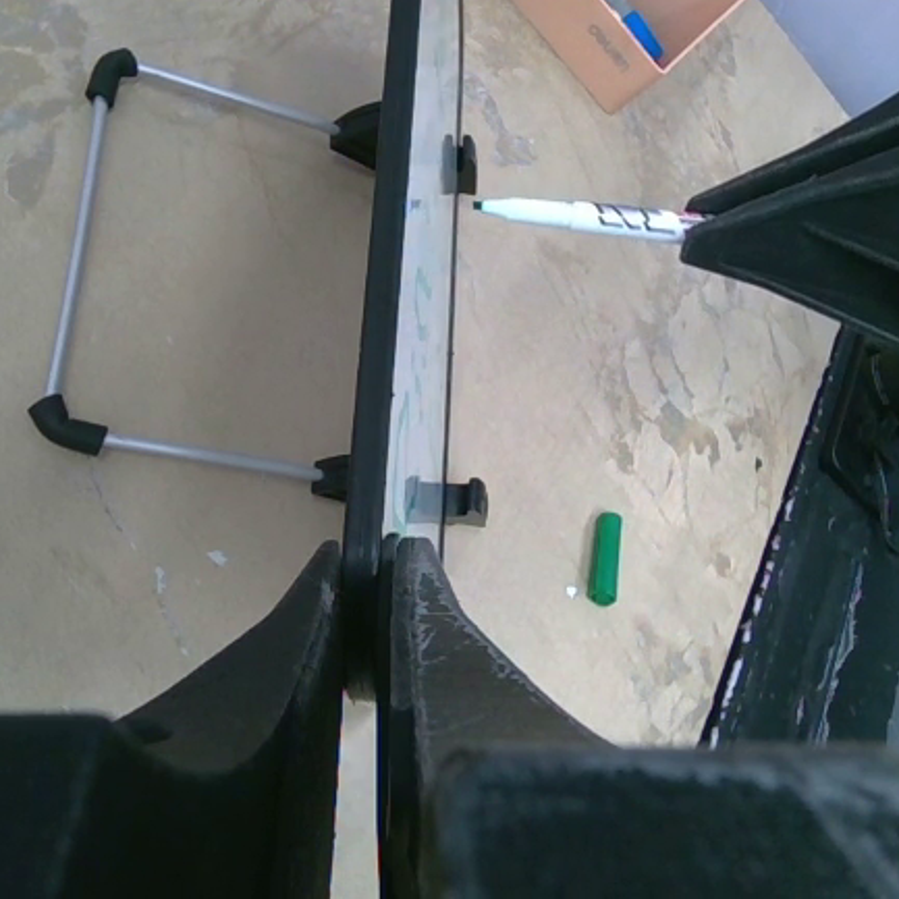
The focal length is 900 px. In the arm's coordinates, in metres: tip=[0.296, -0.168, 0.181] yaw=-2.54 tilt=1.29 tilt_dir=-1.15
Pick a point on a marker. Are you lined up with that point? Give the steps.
Marker: at (601, 219)
Where the gripper would land if lowered vertically: (122, 670)
Offset right in the picture ~ 0.102 m
Offset up in the picture ~ 0.133 m
Picture right, in the arm's axes = (cos(yaw), sin(yaw)) = (cos(-2.54), sin(-2.54)) = (-0.824, -0.566)
Picture up, in the arm's axes = (-sin(yaw), cos(yaw)) = (0.566, -0.824)
Move = offset right * picture right + offset up * picture up = 0.102 * (-0.824, -0.566) + 0.133 * (0.566, -0.824) = (-0.009, -0.167) m
New position = tip + move = (0.296, -0.168) + (-0.009, -0.167) = (0.287, -0.335) m
Distance to move = sqrt((-0.009)**2 + (-0.167)**2) = 0.167 m
Lined up (within 0.02 m)? 0.167 >= 0.02, so no
